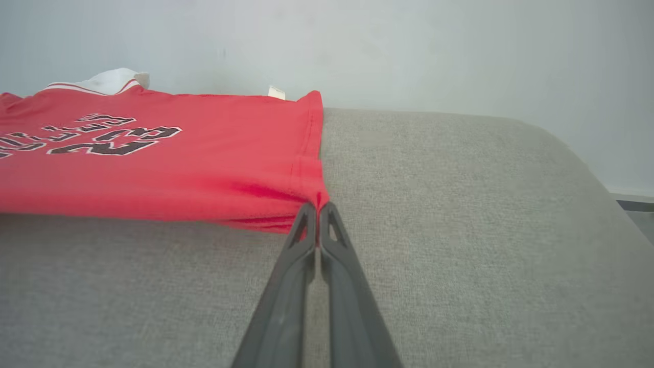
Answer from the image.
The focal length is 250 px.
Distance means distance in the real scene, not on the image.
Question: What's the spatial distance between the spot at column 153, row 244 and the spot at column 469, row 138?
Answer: Straight line: 28.5 cm.

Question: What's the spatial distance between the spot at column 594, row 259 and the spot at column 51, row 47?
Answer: Straight line: 89.9 cm.

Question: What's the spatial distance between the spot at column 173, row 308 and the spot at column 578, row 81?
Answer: Straight line: 68.8 cm.

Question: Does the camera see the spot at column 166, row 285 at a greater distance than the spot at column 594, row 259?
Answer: no

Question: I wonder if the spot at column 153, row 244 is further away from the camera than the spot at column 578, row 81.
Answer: no

